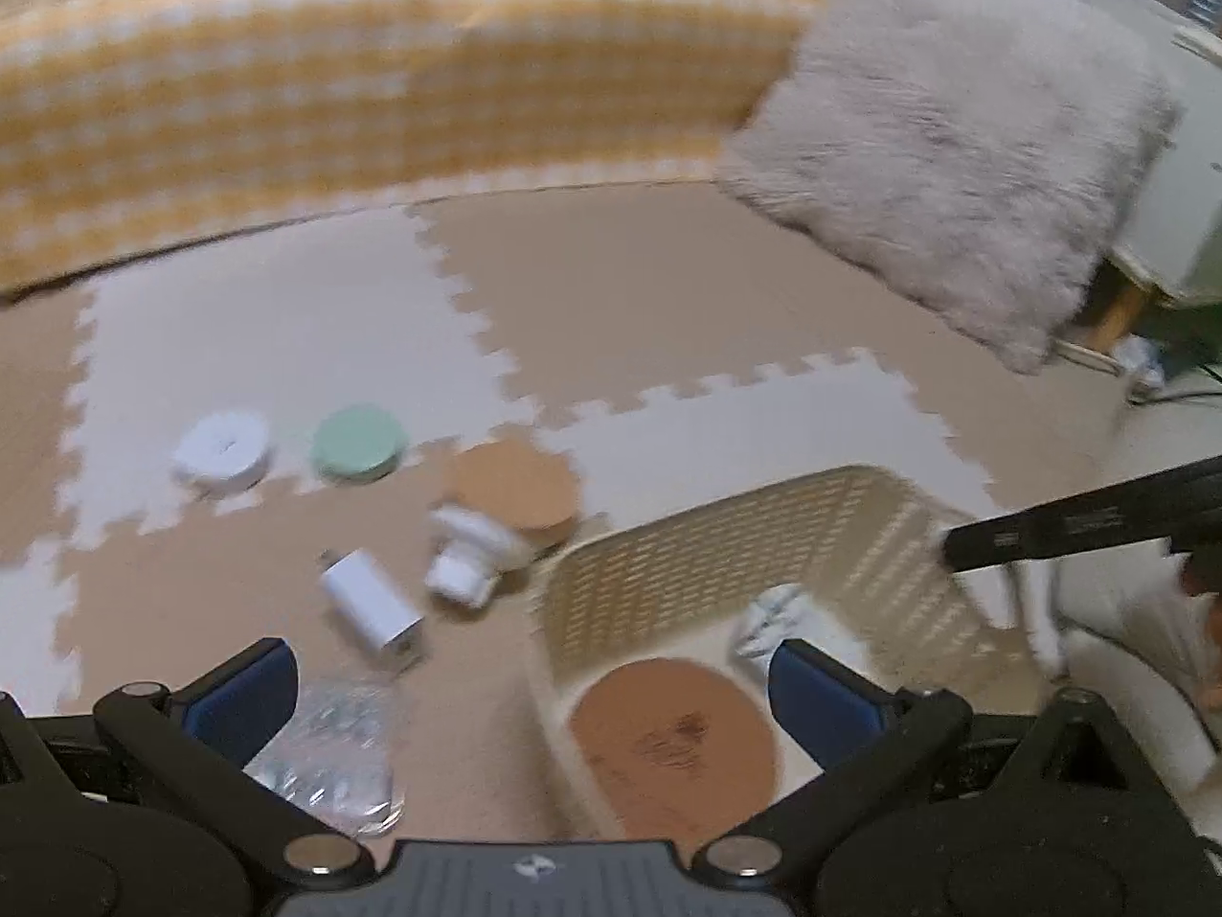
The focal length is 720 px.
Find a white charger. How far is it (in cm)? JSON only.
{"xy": [361, 590], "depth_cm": 30.4}
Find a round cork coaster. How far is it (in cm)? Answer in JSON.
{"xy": [521, 487], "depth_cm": 36.5}
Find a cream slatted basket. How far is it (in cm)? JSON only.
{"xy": [669, 585], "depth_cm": 29.6}
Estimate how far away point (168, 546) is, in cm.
34.7
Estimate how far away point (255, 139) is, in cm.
48.3
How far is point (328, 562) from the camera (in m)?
0.352
